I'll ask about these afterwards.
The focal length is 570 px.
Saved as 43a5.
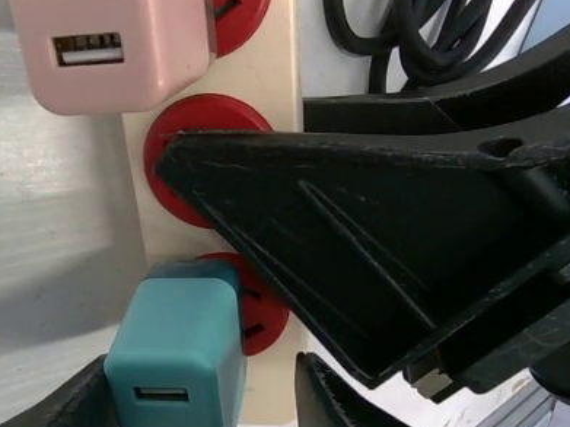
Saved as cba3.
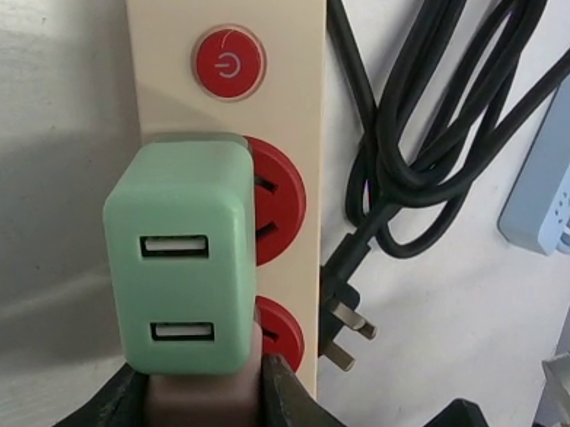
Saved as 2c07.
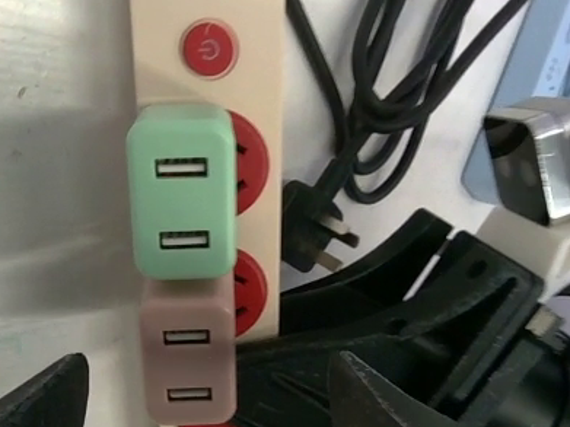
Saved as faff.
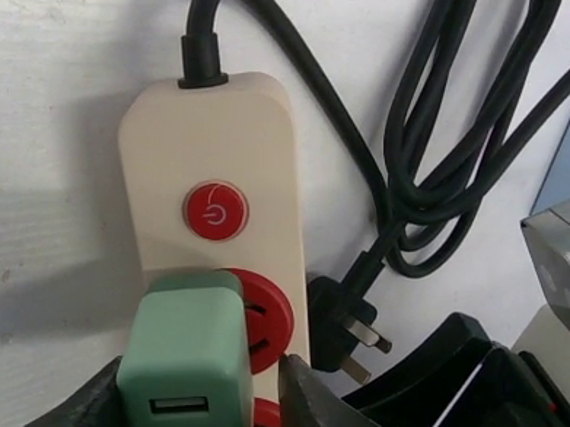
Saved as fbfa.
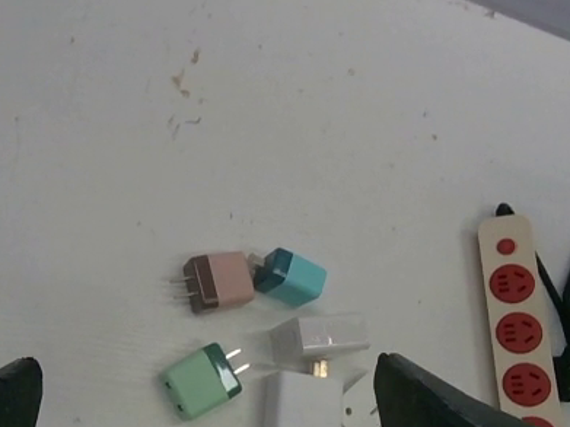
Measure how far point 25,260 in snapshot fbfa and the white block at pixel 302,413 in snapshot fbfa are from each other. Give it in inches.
9 inches
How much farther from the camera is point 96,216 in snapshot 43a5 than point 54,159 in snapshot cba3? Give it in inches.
1 inch
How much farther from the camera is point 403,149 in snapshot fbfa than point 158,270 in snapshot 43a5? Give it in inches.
17 inches
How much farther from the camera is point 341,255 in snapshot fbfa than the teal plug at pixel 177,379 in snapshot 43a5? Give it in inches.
15 inches
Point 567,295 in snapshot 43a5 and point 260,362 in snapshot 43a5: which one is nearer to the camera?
point 567,295 in snapshot 43a5
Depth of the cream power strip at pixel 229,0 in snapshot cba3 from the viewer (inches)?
5 inches
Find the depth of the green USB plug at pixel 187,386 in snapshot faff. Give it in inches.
4 inches
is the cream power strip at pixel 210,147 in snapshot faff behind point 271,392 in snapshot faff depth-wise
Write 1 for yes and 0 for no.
0
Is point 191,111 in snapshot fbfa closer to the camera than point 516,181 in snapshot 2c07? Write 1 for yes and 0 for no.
0
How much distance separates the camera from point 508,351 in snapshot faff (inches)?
8 inches
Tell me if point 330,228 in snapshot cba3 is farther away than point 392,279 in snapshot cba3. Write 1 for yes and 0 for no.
0
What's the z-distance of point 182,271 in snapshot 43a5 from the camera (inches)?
6 inches
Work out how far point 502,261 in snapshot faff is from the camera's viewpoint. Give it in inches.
14 inches
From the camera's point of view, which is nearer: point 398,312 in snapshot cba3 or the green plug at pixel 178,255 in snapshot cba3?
the green plug at pixel 178,255 in snapshot cba3
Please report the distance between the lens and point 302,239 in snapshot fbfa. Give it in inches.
19 inches
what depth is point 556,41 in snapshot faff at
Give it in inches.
13 inches
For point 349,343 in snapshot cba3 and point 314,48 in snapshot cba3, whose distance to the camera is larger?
point 349,343 in snapshot cba3
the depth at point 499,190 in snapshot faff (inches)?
13 inches
